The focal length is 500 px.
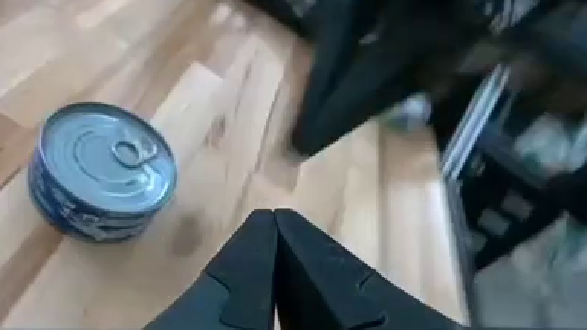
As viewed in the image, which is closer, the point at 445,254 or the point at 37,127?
the point at 37,127

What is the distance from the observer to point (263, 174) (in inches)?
16.24

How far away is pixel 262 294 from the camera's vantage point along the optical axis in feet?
0.223

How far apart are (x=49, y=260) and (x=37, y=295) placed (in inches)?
0.84

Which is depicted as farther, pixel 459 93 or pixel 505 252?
pixel 505 252

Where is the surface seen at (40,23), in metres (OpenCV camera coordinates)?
(-0.203, -0.114, 0.372)

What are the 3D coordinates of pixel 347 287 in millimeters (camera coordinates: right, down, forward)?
(7, 17, 71)

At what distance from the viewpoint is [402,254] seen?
0.456 meters

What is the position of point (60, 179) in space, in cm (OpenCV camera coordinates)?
(-12.7, 0.8, 25.6)

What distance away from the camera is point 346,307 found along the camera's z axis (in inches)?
2.59

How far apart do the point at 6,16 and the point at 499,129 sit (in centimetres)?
62.8

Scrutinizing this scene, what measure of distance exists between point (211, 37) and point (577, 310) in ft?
8.182

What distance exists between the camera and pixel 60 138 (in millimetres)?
270

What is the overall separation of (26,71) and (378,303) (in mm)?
341

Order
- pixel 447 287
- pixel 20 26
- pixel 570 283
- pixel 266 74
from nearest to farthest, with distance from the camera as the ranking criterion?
pixel 20 26 < pixel 447 287 < pixel 266 74 < pixel 570 283

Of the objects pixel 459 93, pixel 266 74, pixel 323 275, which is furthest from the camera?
pixel 459 93

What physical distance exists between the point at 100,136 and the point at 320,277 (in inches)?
9.75

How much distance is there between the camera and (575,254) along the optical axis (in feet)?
8.567

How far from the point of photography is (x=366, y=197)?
0.483m

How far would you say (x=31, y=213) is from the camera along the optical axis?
10.37 inches

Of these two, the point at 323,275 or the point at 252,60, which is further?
the point at 252,60

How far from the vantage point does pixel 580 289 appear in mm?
2520

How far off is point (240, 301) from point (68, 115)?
255mm
